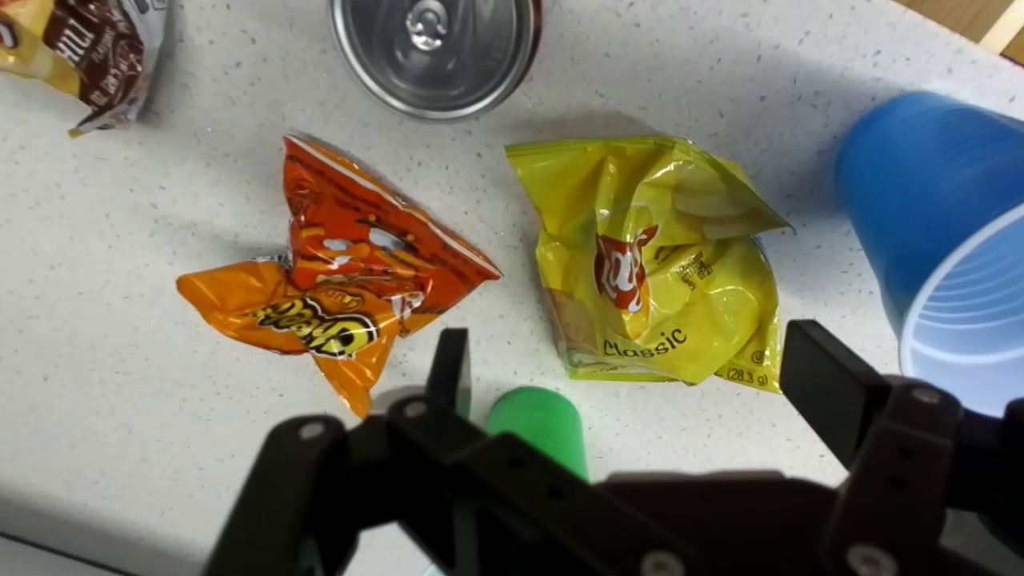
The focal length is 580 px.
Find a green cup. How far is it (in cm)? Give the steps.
Location: (541, 424)
Endpoints: (495, 400), (584, 442)
Size in pixels = √((584 - 495)² + (442 - 400)²) = 98 px
Physical size ≈ 5.8 cm
Distance = focal length × physical size / size in pixels = 580 × 5.8 / 98 = 34.3 cm
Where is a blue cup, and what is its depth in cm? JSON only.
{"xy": [912, 175], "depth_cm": 19.6}
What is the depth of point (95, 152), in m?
0.300
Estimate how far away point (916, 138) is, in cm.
21.0
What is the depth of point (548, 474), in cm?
8.7
